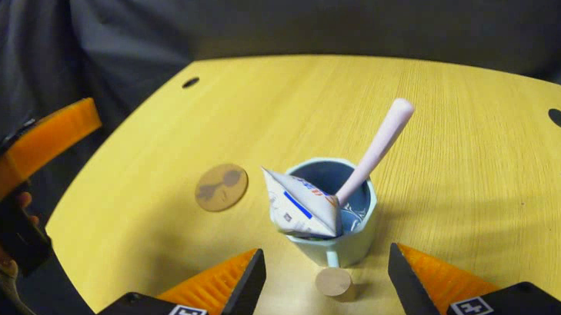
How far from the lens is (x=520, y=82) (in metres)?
0.28

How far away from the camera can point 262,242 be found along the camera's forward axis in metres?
0.26

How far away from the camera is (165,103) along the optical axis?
572 mm

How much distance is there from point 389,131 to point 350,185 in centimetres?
5.2

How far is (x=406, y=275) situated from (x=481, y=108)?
34.1 cm

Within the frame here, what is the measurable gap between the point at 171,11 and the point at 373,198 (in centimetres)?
67.2

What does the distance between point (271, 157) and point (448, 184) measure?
0.769ft

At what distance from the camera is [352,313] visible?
177 millimetres

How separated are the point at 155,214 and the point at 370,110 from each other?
0.38 meters

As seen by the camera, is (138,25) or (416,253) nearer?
(416,253)

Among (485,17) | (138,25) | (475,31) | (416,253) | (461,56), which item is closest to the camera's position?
(416,253)

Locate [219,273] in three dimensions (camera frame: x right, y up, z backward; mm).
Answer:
(-35, -70, -116)

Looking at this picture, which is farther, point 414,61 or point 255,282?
point 414,61

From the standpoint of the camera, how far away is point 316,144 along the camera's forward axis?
0.34m

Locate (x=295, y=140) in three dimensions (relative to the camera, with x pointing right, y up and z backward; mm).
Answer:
(21, 28, -356)

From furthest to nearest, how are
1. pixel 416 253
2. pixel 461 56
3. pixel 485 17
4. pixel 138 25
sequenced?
pixel 138 25 → pixel 461 56 → pixel 485 17 → pixel 416 253

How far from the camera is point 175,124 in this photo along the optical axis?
485 millimetres

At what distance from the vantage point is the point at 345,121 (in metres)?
0.35

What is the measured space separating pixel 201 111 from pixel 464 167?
477mm

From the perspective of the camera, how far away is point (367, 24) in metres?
0.41

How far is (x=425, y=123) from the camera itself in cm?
30.0

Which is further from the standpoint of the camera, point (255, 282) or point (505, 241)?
point (505, 241)

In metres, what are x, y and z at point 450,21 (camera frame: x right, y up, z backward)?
(0.309, 0.296, -0.315)
